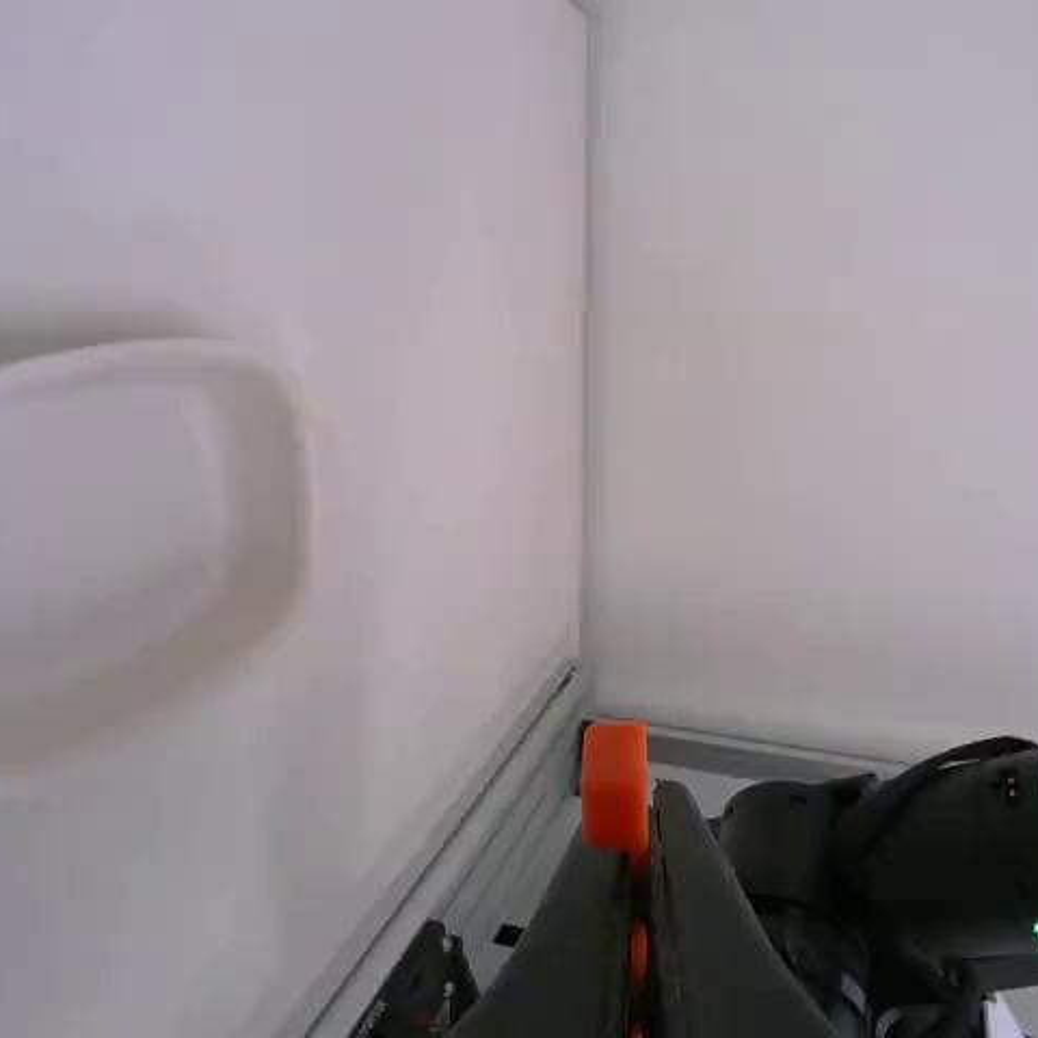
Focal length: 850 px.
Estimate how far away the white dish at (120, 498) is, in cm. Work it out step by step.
Real span ≈ 14.4 cm
Edge pixels: (117, 344), (117, 734)
Apparent span = 734 − 344 = 390 px
Distance = focal length × real span / apparent span = 850 × 14.4 / 390 = 31.4 cm
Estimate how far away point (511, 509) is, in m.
0.759
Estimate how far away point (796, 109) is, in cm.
80.1
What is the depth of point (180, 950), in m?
0.403
